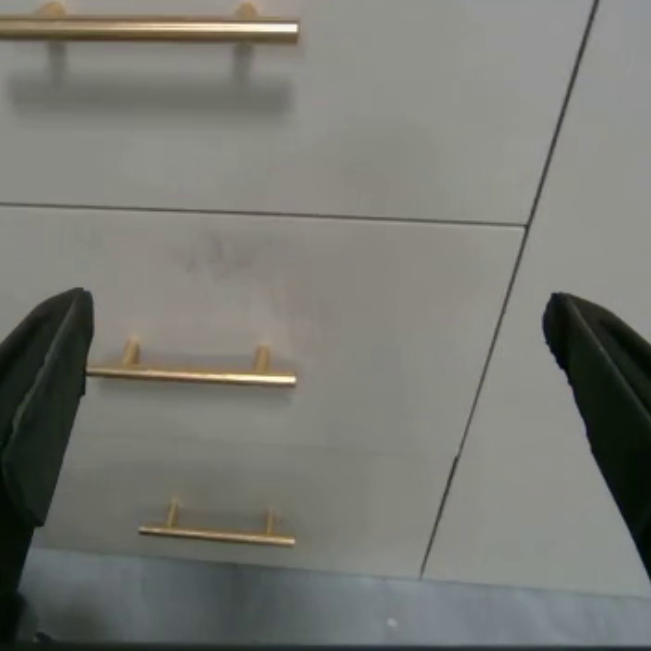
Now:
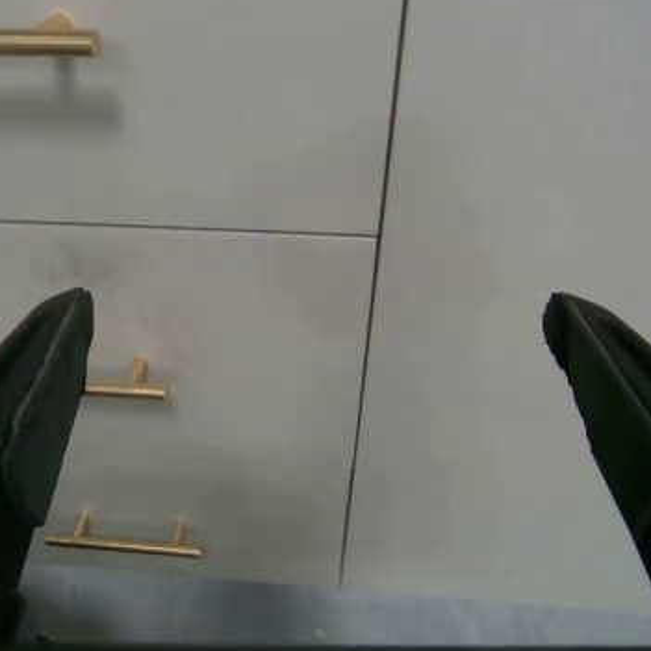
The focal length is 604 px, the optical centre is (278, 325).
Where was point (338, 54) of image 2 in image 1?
[524, 44]
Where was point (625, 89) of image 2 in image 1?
out of view
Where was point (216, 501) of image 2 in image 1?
[310, 490]
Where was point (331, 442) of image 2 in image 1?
[439, 431]
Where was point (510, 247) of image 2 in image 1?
out of view
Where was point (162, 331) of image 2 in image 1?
[290, 319]
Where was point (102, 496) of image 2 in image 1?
[196, 485]
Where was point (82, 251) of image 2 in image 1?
[225, 239]
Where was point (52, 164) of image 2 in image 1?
[212, 152]
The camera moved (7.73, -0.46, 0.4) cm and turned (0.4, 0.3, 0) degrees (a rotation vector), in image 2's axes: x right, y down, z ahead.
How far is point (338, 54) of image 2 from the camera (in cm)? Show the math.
In image 1: (524, 44)
Lens distortion: small
With the camera's turn undone = (524, 44) rotated by (-0.4, -0.3, 0) degrees = (520, 50)
Disparity in x = 520 − 338 = 182 px
Pixels from centre = 520 − 278 = 242 px
Depth = (focal length × move right − pixels from centre × move ahead) ÷ disparity = (604 × 7.73 − 242 × 0.4) ÷ 182 = (4668.92 − 96.8) ÷ 182 = 4572.12 ÷ 182 = 25.1 cm
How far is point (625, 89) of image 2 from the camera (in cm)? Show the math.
In image 1: out of view, so can't triangulate
Depth by eye ≈ 24.6 cm
